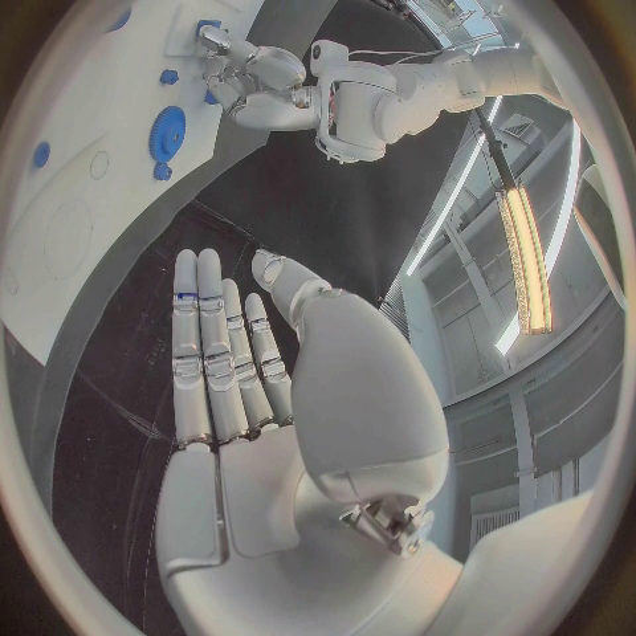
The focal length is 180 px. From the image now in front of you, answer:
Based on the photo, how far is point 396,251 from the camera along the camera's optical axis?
1191mm

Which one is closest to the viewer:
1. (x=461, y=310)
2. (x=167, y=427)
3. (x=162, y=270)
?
(x=167, y=427)

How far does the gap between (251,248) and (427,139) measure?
1245mm

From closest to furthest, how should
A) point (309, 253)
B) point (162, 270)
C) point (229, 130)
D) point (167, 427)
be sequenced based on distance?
1. point (229, 130)
2. point (167, 427)
3. point (162, 270)
4. point (309, 253)

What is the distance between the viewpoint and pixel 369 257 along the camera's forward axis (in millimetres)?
1180

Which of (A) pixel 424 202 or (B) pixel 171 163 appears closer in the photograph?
(B) pixel 171 163

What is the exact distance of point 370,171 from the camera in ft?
2.901

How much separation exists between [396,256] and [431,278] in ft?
5.492

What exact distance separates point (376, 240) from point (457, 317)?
1.982m

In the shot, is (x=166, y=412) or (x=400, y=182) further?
(x=400, y=182)

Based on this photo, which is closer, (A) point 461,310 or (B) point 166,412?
(B) point 166,412

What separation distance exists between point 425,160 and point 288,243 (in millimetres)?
1032

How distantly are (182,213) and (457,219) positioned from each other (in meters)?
3.376

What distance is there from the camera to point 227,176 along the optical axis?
74.6 centimetres

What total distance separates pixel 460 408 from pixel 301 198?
82.28 inches

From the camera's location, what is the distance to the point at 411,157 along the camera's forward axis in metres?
0.855

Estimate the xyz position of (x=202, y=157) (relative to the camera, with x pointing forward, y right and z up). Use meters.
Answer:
(0.245, -0.206, 0.241)

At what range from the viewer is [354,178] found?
89.3 cm

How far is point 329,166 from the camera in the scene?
2.751 ft

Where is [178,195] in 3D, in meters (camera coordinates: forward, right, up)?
(0.235, -0.237, 0.173)

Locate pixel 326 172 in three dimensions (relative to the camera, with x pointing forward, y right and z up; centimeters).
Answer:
(85.7, 8.0, 63.6)

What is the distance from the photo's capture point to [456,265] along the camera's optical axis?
2.092 meters

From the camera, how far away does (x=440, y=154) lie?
2.792 feet
